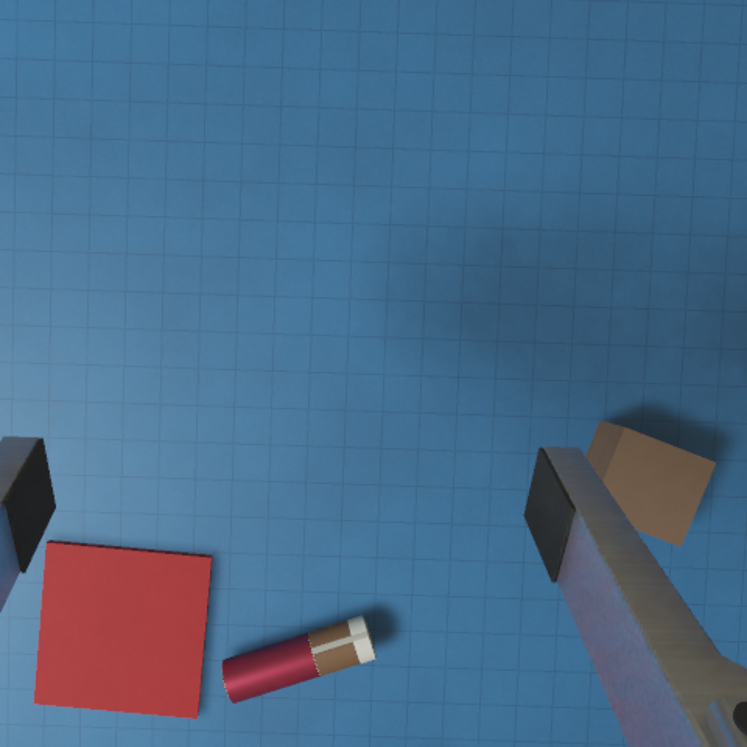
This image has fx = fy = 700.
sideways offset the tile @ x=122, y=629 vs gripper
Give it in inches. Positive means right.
-2.3

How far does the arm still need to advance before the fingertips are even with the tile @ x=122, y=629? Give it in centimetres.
6.8

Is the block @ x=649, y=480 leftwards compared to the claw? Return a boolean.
false

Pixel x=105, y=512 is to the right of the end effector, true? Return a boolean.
false

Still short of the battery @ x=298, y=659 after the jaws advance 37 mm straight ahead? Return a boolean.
true

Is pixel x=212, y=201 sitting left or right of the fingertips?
left

